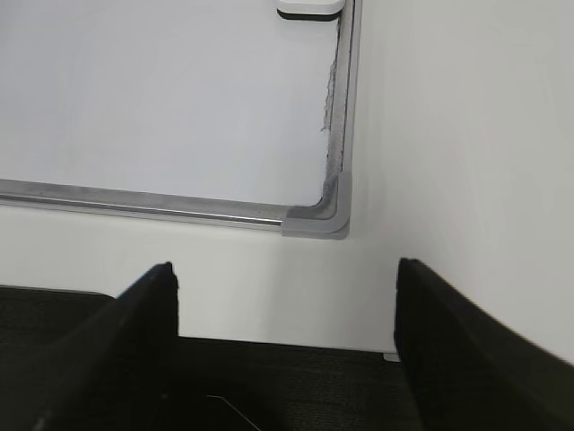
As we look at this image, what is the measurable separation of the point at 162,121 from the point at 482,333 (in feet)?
1.005

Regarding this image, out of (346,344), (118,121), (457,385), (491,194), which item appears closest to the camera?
(457,385)

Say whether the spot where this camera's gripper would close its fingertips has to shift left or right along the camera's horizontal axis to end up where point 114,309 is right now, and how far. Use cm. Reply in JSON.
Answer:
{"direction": "left", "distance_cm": 3.5}

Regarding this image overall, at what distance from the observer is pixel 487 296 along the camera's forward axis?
293 mm

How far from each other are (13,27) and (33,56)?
40mm

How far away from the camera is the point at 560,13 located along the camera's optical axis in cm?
36.7

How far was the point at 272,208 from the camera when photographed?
313 mm

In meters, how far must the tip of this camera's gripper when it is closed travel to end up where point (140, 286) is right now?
0.039

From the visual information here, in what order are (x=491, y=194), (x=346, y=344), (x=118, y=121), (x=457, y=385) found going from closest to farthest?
1. (x=457, y=385)
2. (x=346, y=344)
3. (x=491, y=194)
4. (x=118, y=121)

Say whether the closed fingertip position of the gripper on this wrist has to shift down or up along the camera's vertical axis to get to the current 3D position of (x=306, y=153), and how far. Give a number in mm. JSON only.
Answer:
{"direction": "up", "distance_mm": 60}

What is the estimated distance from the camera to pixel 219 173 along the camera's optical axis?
12.88 inches

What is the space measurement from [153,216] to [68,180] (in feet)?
0.234

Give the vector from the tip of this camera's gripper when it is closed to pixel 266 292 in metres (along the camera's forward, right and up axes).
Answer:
(0.178, -0.014, -0.038)

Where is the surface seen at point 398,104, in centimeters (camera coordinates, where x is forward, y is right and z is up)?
(34.5, 8.6, 7.4)

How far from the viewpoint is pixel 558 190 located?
315 millimetres

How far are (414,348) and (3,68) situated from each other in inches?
15.83

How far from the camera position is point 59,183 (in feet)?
1.075

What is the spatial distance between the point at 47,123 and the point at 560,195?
38.7 centimetres

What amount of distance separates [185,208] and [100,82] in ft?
0.446

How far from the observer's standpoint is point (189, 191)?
1.060 feet

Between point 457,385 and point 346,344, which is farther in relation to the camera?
point 346,344

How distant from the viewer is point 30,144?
342 mm

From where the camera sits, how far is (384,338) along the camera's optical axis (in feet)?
0.936

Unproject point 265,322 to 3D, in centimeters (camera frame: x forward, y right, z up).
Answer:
(29.2, -1.5, -8.2)

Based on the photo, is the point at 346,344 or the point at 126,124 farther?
the point at 126,124

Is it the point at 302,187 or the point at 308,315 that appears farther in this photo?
the point at 302,187

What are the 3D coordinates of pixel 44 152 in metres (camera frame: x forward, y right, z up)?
(0.339, -0.187, 0.036)
